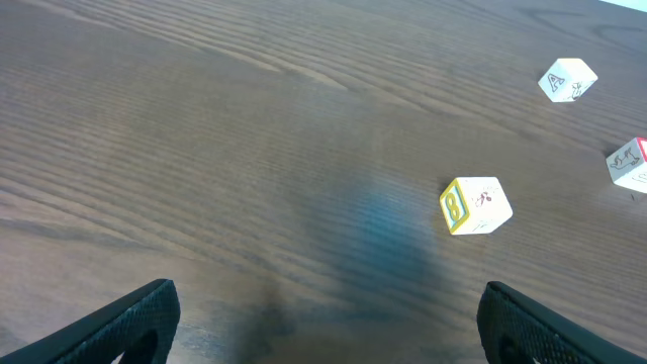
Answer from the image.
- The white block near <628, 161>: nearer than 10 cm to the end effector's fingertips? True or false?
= False
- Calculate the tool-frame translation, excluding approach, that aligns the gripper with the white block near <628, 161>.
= 24.9 cm right / 3.0 cm down
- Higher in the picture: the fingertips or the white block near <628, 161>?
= The white block near <628, 161>
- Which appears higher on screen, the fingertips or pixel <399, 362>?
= The fingertips
